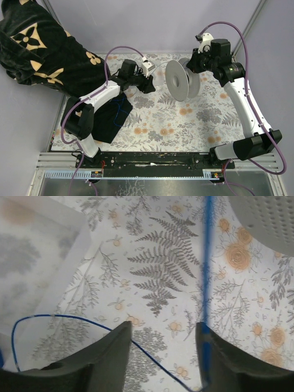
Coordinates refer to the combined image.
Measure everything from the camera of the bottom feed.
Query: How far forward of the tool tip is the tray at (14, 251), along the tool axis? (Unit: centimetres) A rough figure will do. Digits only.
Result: 13
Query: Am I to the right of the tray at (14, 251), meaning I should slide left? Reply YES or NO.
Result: YES
